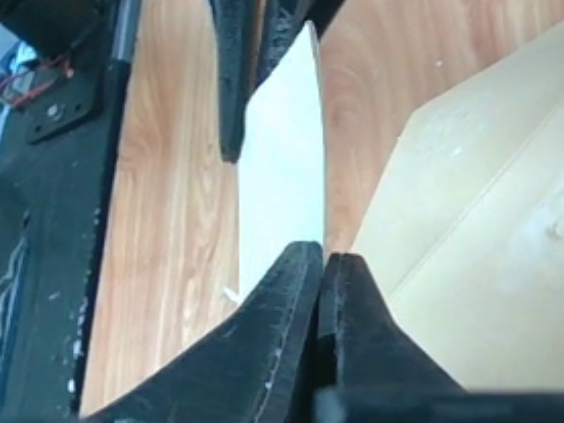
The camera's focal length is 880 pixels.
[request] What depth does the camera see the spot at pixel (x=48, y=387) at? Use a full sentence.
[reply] The spot at pixel (x=48, y=387) lies at roughly 52.5 centimetres from the camera.
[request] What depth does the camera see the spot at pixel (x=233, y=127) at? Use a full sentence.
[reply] The spot at pixel (x=233, y=127) lies at roughly 21.9 centimetres from the camera.
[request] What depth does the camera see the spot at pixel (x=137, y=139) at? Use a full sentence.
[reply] The spot at pixel (x=137, y=139) lies at roughly 59.4 centimetres from the camera.
